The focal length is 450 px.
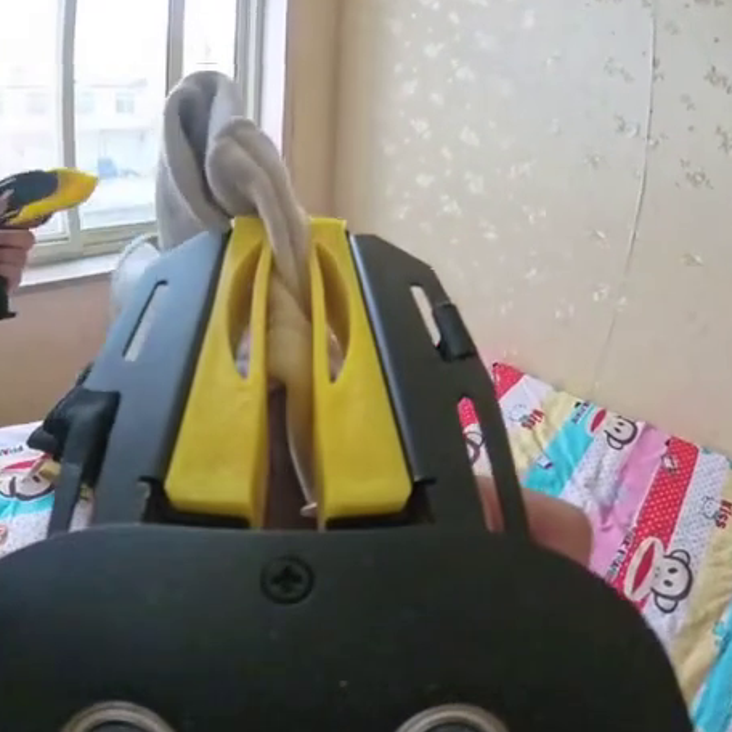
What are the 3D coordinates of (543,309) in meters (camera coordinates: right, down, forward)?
(0.553, -0.152, 1.353)

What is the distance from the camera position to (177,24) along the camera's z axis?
3.822 feet

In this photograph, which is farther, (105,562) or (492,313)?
(492,313)

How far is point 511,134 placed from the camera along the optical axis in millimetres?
1208

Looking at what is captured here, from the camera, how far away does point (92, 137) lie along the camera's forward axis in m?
1.17

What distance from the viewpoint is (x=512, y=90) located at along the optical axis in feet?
3.75

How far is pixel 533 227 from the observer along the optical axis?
1281 millimetres

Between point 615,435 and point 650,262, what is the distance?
47.7cm

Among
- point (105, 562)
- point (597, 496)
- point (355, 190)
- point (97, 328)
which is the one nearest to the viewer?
point (105, 562)

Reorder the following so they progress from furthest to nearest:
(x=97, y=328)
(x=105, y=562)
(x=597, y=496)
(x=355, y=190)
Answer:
(x=355, y=190), (x=97, y=328), (x=597, y=496), (x=105, y=562)

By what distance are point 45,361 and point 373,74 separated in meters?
1.58

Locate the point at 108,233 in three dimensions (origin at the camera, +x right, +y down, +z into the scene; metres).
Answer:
(-0.916, -0.433, 1.362)

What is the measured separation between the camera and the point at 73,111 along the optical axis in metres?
1.05

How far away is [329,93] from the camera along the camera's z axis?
1560mm

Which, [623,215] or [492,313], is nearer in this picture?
[623,215]

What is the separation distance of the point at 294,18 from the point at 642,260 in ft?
4.77

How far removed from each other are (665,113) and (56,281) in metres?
1.81

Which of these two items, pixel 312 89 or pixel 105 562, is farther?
pixel 312 89

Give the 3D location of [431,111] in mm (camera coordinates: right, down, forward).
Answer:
(250, -840, 1351)

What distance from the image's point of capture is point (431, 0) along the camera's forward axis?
3.815 ft

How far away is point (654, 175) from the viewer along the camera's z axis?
988mm

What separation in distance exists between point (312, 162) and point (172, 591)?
1.82m

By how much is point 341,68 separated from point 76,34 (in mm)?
1040
